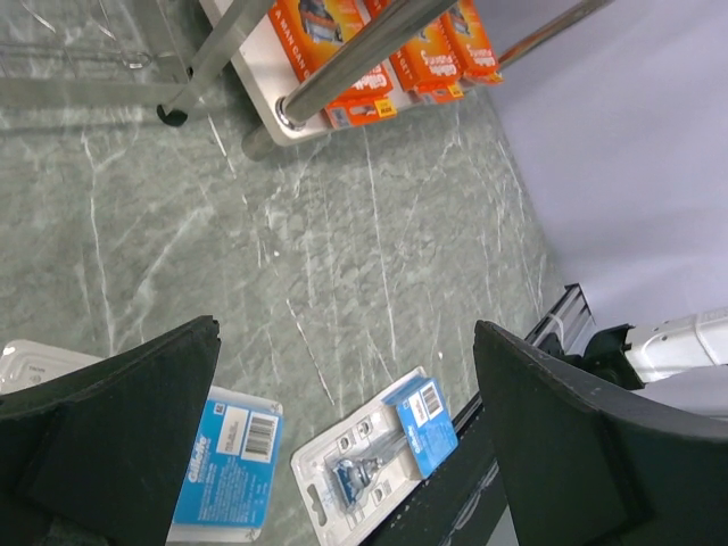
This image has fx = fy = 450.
Operator question: is the orange Fusion pack located at 425,65 to the gripper's left in this view?
no

find the forward offset of the orange Fusion pack located at 425,65 from the fingertips along the approach axis
42.4 cm

